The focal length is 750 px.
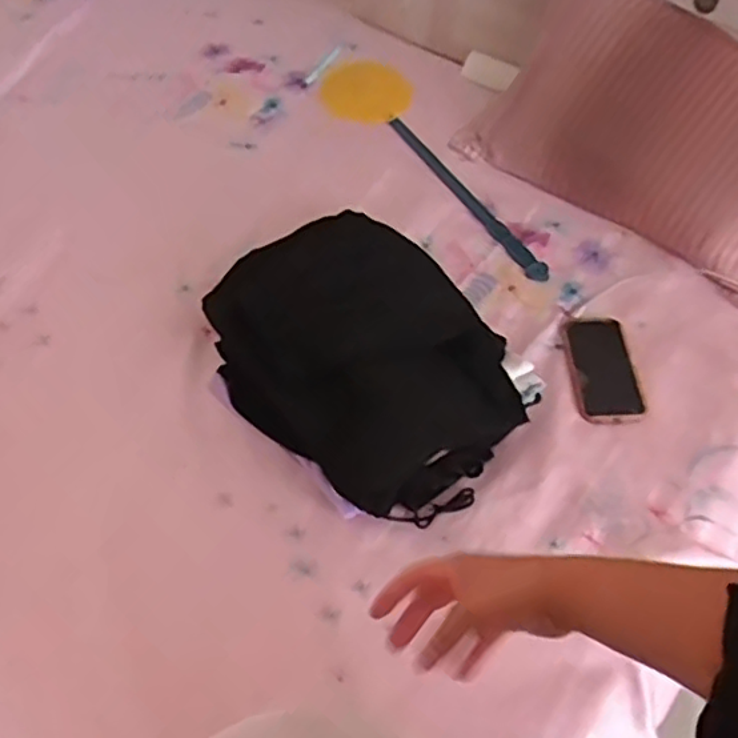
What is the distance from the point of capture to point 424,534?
851mm

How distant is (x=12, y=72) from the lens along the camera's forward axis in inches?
51.95

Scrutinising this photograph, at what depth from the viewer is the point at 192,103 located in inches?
50.61

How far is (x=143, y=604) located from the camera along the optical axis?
80.6 centimetres

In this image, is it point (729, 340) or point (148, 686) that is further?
point (729, 340)

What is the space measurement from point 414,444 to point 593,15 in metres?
0.77

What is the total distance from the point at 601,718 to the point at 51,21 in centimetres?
145.8

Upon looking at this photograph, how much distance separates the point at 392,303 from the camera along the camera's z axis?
84.5 cm

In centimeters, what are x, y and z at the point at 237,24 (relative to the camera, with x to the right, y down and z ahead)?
(-24.3, -63.9, 138.3)

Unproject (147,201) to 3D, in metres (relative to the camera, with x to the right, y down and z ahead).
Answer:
(-0.349, -0.263, 1.174)

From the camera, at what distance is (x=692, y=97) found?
1175 millimetres

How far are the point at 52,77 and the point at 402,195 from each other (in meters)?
0.68

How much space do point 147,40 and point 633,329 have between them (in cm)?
101.4

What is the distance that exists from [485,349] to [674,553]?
1.018 feet

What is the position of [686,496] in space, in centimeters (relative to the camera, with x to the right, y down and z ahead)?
(36.8, 14.7, 86.4)

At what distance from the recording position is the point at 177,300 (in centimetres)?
104.4

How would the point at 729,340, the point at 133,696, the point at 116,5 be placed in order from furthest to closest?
the point at 116,5 > the point at 729,340 > the point at 133,696

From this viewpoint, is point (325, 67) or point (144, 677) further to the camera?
point (325, 67)

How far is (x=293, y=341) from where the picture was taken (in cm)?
85.2

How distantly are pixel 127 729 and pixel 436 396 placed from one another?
457mm

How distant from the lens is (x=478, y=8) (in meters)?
1.28

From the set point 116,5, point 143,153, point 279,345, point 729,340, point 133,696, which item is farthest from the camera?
point 116,5

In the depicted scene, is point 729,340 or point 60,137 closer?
point 729,340
